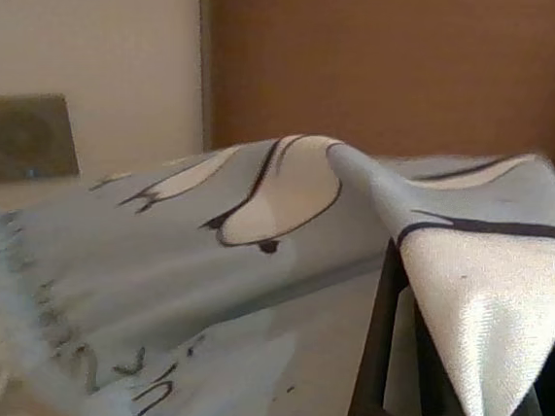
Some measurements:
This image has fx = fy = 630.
Prompt: What distance is the spot at pixel (546, 83) from the camera at, in centimeters? Answer in JSON.
Response: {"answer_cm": 70.6}

Prompt: How far off is the spot at pixel (232, 68) from whoever took this picture, in centimeters? Answer in JSON.
Response: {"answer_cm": 65.8}

Prompt: 110 centimetres — is the spot at pixel (317, 3) closer than that to the camera? Answer in JSON.
Response: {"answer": true}

Prompt: Between the spot at pixel (212, 137) and the spot at pixel (546, 83), how far is it, in centimeters? Answer in JSON.
Response: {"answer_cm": 38.7}

Prompt: Tell me the distance between the camera and the spot at pixel (303, 114). I need it in centimeters. Answer in JSON.
Response: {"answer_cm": 68.1}

Prompt: Estimate depth: the spot at pixel (464, 48). I need it in centimeters. Answer in JSON.
Response: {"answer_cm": 66.9}

Prompt: The spot at pixel (232, 68) and the spot at pixel (464, 48): distance, in centimeters? Answer in JSON.
Response: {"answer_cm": 24.5}

Prompt: What depth would a depth sensor at the camera report for the spot at pixel (212, 137), in centimeters? Answer in JSON.
Response: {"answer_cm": 70.0}

